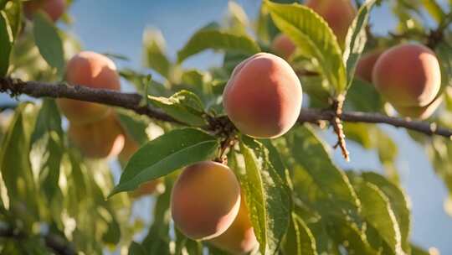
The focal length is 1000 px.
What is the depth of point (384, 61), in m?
1.046
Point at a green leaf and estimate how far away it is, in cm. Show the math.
Pixel: (166, 157)
Edge pixels: (110, 195), (211, 136)
Apparent size = sqrt((211 - 110)**2 + (195 - 136)**2) = 117 px
Physical size ~ 9.8 cm
Distance from the camera = focal length * physical size / apparent size = 1000 * 9.8 / 117 = 83.8 cm
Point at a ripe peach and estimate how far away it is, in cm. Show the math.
Pixel: (263, 96)
Edge pixels: (261, 137), (264, 53)
Apparent size = sqrt((264 - 261)**2 + (137 - 53)**2) = 84 px
Physical size ~ 7.0 cm
Distance from the camera = focal length * physical size / apparent size = 1000 * 7.0 / 84 = 83.3 cm
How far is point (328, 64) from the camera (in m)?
0.903
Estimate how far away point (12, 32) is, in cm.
91.0
